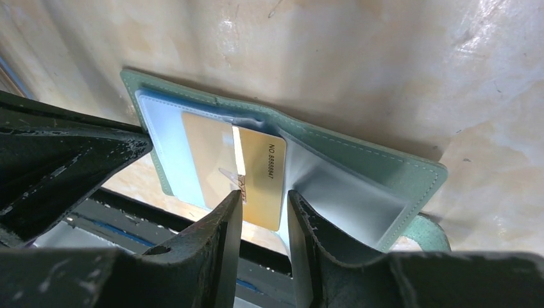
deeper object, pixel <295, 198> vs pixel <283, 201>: pixel <283, 201>
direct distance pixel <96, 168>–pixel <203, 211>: 0.09 m
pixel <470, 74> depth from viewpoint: 0.09 m
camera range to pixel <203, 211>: 0.23 m
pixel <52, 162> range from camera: 0.13 m
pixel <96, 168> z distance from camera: 0.15 m
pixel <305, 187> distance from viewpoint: 0.14 m
